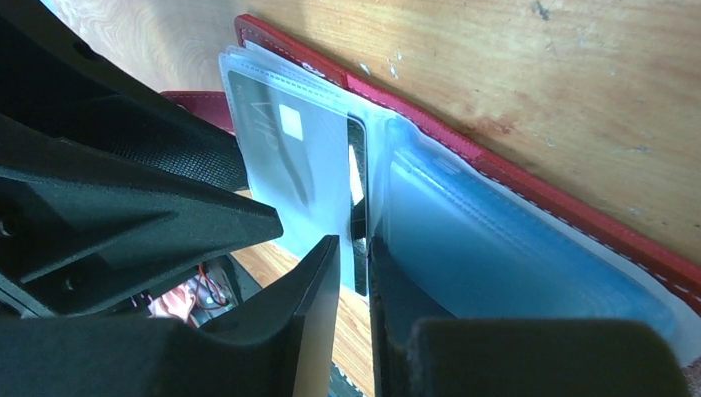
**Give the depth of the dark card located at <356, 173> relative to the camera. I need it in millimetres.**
about 126 mm

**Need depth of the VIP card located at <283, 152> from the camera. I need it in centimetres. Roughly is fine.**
about 15 cm

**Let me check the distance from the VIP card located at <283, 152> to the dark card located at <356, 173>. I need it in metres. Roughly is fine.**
about 0.03 m

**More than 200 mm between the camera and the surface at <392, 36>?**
nope

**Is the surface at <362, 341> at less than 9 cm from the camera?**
nope

